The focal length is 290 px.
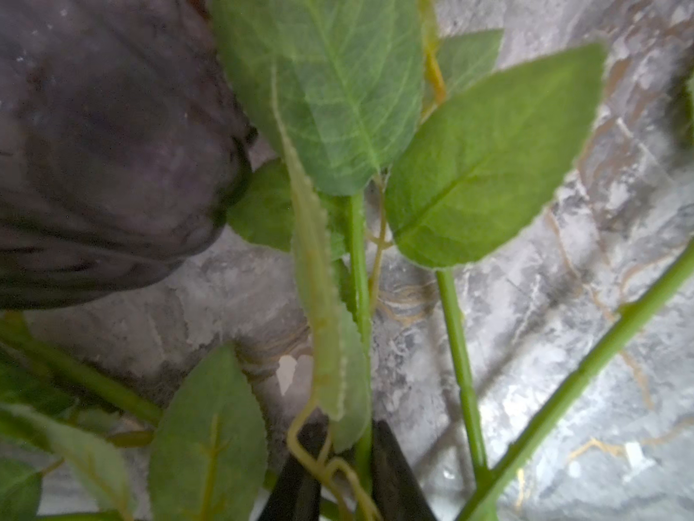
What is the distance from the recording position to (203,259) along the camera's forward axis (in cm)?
9.7

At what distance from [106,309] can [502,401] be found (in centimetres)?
13.5

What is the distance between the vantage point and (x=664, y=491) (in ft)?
0.311

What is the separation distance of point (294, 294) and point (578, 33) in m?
0.119

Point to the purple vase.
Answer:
[71,158]

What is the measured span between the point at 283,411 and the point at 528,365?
8.2cm

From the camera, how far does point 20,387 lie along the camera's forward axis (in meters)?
0.088

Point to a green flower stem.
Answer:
(360, 279)

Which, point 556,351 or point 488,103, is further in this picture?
point 556,351

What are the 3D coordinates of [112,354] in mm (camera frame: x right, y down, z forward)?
(-80, 30, 98)

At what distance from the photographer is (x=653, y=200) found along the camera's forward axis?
0.093 meters

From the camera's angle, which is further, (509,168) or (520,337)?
(520,337)

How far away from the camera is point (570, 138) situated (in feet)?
0.175

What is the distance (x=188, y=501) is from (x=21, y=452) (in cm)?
6.7

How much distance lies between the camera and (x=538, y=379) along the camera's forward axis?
95 mm

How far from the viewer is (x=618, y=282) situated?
94 mm

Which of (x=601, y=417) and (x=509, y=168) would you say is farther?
(x=601, y=417)

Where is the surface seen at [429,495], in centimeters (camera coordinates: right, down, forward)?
(2.8, 7.3, 9.6)

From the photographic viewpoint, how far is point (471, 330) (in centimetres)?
9.5
